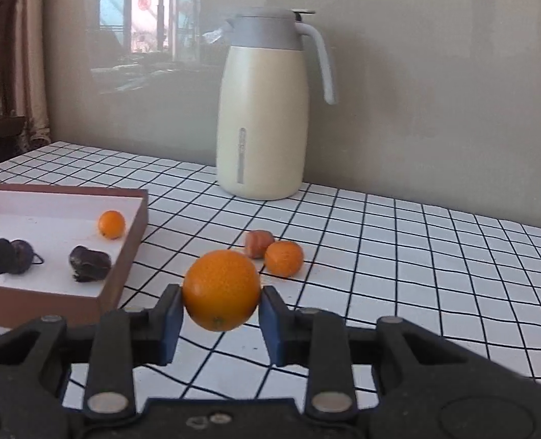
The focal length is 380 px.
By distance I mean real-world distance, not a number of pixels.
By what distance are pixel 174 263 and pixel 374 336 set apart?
322 millimetres

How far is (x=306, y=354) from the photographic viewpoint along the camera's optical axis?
0.10m

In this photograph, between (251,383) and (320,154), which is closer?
(251,383)

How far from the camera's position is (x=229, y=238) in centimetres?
44.6

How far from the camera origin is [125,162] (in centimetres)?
64.9

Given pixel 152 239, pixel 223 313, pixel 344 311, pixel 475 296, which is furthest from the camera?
pixel 152 239

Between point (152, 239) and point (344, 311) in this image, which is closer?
point (344, 311)

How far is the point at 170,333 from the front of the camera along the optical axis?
10.1 cm

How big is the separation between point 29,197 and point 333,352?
47.0 cm

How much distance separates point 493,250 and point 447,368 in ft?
1.59

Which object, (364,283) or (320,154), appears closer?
(364,283)

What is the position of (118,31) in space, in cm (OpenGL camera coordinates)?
(-29.4, 37.6, -64.8)

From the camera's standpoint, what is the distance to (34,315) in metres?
0.26

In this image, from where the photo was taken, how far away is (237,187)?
543 mm

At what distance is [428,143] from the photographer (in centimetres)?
57.5

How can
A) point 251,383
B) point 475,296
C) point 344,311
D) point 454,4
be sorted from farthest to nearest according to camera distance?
point 454,4, point 475,296, point 344,311, point 251,383

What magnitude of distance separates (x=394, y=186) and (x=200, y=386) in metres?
0.48

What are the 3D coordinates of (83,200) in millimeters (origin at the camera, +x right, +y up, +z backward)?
(-229, 22, -429)

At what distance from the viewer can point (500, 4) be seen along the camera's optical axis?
449mm

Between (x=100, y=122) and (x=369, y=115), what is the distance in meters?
0.55

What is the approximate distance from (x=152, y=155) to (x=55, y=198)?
1.070 feet

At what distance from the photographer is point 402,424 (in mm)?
52

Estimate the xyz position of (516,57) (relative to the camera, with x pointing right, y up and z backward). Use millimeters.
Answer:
(403, 248, -475)
